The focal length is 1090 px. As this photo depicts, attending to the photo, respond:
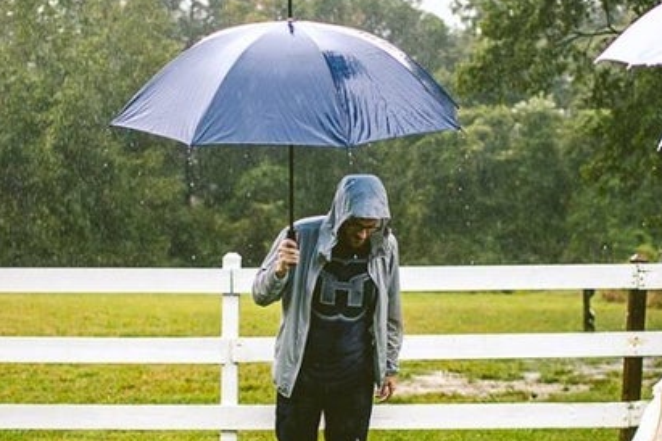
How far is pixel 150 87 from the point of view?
5054 millimetres

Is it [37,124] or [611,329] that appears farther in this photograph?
[37,124]

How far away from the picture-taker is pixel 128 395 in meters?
11.6

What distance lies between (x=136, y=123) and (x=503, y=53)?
2062cm

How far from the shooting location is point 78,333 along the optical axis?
1735cm

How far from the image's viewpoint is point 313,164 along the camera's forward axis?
4936 cm

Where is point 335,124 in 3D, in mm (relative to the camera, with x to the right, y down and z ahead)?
(21, -403, 4648)

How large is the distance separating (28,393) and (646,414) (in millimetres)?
8058

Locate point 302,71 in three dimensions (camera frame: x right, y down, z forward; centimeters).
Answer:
(-12, -65, 481)

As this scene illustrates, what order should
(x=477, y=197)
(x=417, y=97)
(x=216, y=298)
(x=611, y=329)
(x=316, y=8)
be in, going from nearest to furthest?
1. (x=417, y=97)
2. (x=611, y=329)
3. (x=216, y=298)
4. (x=477, y=197)
5. (x=316, y=8)

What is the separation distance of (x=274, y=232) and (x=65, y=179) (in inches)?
356

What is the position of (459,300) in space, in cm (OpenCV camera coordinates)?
(360, 223, 3036)

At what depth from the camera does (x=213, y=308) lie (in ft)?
84.9

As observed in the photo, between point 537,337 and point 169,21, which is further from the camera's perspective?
point 169,21

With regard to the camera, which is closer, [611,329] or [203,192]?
[611,329]

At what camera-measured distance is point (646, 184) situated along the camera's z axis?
4378 centimetres

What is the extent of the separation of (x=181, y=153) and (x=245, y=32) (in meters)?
46.0

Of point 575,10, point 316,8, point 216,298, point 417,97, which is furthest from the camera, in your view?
point 316,8

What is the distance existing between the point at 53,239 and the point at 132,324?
27564mm

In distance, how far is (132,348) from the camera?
7.98 metres

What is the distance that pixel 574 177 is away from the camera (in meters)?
45.8

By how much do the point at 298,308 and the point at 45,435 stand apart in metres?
5.28

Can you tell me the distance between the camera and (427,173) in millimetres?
47813
